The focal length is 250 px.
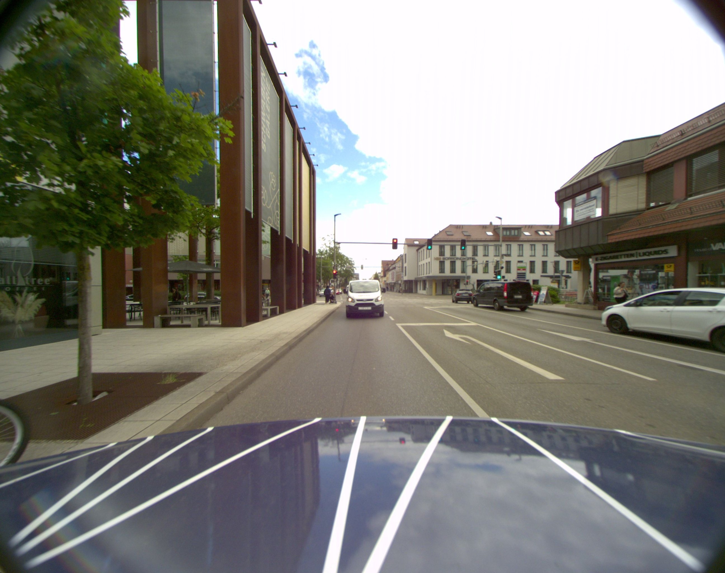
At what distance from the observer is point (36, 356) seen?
19.4ft

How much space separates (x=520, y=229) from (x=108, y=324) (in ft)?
190

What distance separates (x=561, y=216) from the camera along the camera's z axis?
16.4m

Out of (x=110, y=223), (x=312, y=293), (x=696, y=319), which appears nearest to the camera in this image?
(x=110, y=223)

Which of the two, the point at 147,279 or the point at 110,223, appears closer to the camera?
the point at 110,223

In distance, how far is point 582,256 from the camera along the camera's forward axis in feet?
49.0

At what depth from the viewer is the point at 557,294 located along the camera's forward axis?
1018 inches

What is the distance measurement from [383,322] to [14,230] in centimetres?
1100

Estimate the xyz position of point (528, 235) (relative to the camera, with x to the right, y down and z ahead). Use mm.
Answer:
(32356, -10449, 49949)

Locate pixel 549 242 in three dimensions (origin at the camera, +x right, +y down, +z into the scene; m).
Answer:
(35.29, -8.91, 48.48)

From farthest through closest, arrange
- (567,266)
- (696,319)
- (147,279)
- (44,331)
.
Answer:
(567,266)
(147,279)
(44,331)
(696,319)

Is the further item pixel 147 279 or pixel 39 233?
pixel 147 279

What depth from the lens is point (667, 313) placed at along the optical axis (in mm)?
6830

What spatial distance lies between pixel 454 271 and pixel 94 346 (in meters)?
49.4

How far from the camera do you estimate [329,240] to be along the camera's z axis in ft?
229

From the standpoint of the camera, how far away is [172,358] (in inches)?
229

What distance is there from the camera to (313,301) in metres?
24.4

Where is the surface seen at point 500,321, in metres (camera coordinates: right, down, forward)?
(6.55, 1.55, 12.19)

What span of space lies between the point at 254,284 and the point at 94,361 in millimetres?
5594

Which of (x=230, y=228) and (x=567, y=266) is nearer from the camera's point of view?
(x=230, y=228)

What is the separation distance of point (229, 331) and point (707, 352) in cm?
1399

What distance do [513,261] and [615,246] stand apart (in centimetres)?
3920

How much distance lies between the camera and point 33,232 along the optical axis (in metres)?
2.65
